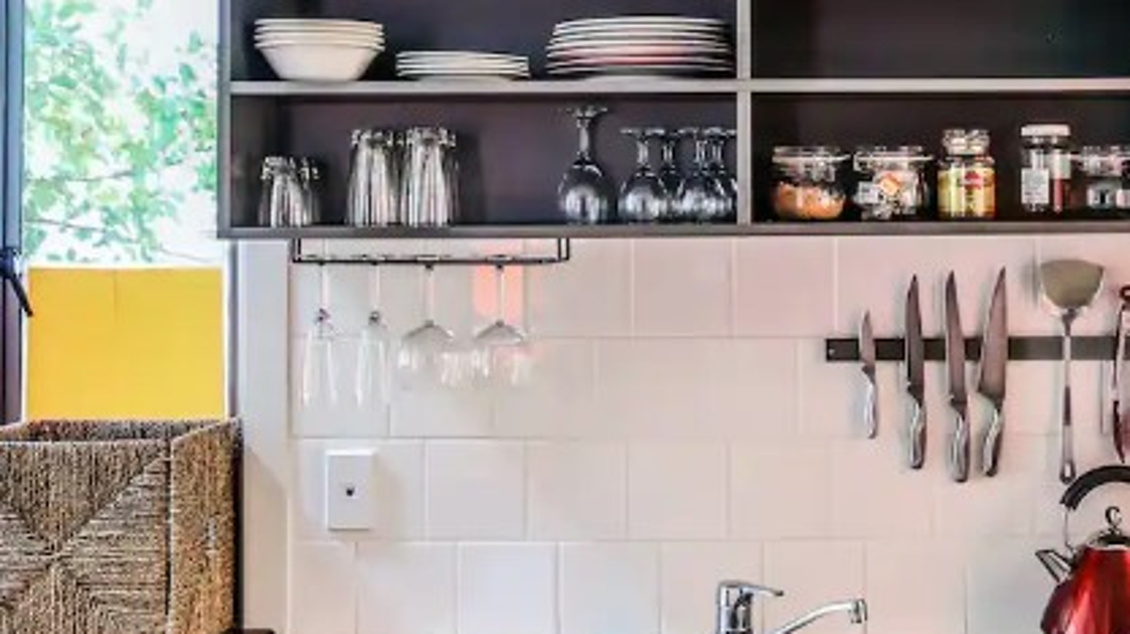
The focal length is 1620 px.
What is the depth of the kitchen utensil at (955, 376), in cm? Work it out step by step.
Edges: (952, 272), (962, 483)
Actual size: about 31.9 cm
Size in the image = sqrt((962 - 952)^2 + (483 - 272)^2) = 211 px
Depth = focal length * actual size / size in the image = 1620 * 31.9 / 211 = 244.9 cm
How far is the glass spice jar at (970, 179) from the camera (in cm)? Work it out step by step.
Edges: (967, 127), (966, 220)
Actual size: about 13.1 cm
Size in the image = sqrt((967 - 966)^2 + (220 - 127)^2) = 93 px
Depth = focal length * actual size / size in the image = 1620 * 13.1 / 93 = 228.2 cm
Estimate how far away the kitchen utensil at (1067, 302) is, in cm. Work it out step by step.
Edges: (1091, 261), (1060, 483)
Actual size: about 34.0 cm
Size in the image = sqrt((1091 - 1060)^2 + (483 - 261)^2) = 224 px
Depth = focal length * actual size / size in the image = 1620 * 34.0 / 224 = 245.9 cm
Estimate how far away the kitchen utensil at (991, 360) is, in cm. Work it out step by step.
Edges: (999, 270), (987, 477)
Actual size: about 31.3 cm
Size in the image = sqrt((999 - 987)^2 + (477 - 270)^2) = 207 px
Depth = focal length * actual size / size in the image = 1620 * 31.3 / 207 = 245.0 cm
